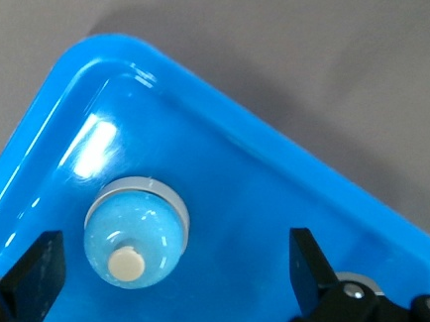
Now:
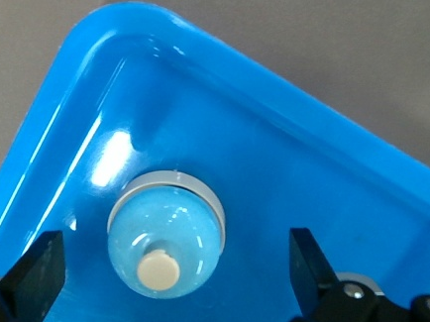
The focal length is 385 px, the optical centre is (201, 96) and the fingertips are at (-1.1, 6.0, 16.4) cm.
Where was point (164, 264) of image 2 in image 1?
[132, 258]
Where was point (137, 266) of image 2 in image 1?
[108, 259]
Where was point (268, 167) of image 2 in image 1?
[229, 179]
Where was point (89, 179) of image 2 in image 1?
[71, 180]
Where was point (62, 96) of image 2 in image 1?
[52, 109]
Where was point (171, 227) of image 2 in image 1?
[140, 227]
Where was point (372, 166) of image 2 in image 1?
[313, 187]
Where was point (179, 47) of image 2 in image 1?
[156, 76]
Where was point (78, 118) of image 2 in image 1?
[65, 126]
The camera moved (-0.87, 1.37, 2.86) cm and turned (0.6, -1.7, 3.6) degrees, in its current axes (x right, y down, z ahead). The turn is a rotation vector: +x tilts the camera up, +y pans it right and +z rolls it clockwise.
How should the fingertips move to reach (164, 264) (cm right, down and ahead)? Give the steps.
Same point in image 1: (132, 258)
Lens distortion: small, but the point shifts too little to triangulate reliably
Depth by eye ≈ 17.5 cm
Right of the camera = (x - centre x) · depth / focal length = (164 - 201) · 17.5 / 385 = -1.7 cm
Down from the camera = (y - centre y) · depth / focal length = (264 - 96) · 17.5 / 385 = 7.6 cm
From the fingertips = (right, down, depth) - fingertips = (-1.7, 7.6, 17.5) - (-1.1, 6.0, 16.4) = (-0.6, 1.6, 1.1) cm
If I closed now, would that point be between the fingertips? no
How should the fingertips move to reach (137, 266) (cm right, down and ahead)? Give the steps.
Same point in image 1: (108, 259)
Lens distortion: small
With the camera's turn undone = (108, 259) rotated by (-0.6, 1.7, -3.6) degrees = (130, 268)
Disparity in x = 130 - 137 = -7 px, too small to triangulate
Depth by eye ≈ 18.0 cm
Right of the camera = (x - centre x) · depth / focal length = (137 - 201) · 18.0 / 385 = -3.0 cm
Down from the camera = (y - centre y) · depth / focal length = (266 - 96) · 18.0 / 385 = 7.9 cm
From the fingertips = (right, down, depth) - fingertips = (-3.0, 7.9, 18.0) - (-1.1, 6.0, 16.4) = (-1.9, 1.9, 1.6) cm
If I closed now, would that point be between the fingertips? no
